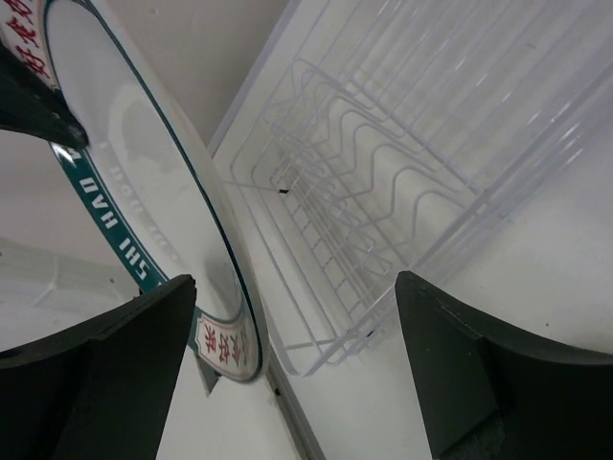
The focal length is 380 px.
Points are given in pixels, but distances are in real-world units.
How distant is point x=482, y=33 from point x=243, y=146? 15.2 inches
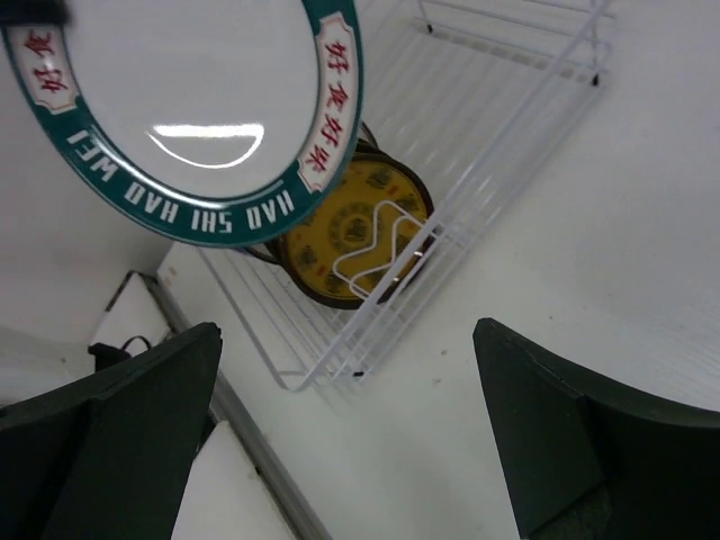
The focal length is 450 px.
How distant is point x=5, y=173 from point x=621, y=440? 31.8 inches
